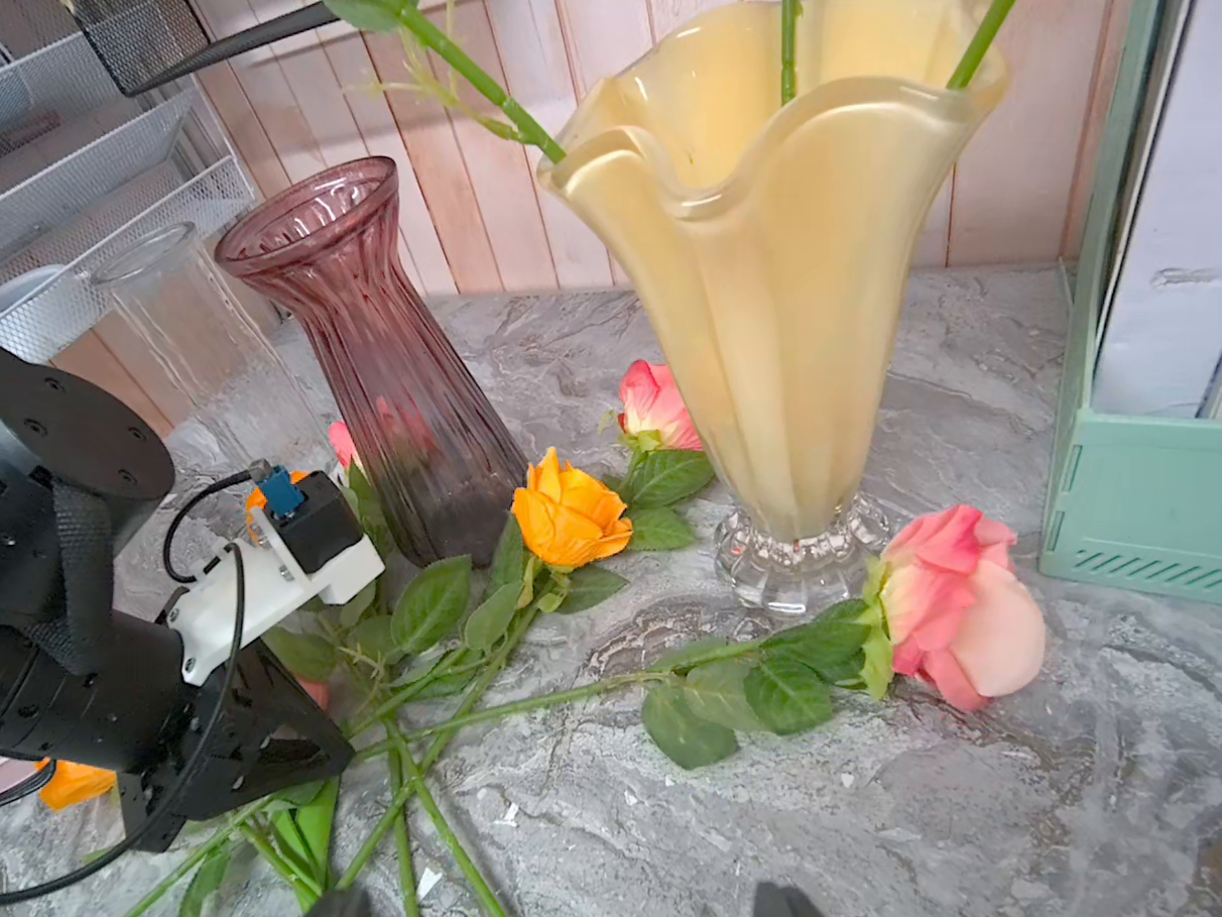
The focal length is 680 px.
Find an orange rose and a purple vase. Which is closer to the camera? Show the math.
Orange rose: at (568, 508), depth ~ 37.2 cm
Purple vase: at (313, 248), depth ~ 30.8 cm
Depths: 30.8 < 37.2
Closer to the camera: purple vase
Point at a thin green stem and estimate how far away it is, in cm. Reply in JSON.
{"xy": [789, 21], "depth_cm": 26.0}
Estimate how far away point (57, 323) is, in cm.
62.0
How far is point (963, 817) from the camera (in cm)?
27.1
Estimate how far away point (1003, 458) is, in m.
0.38
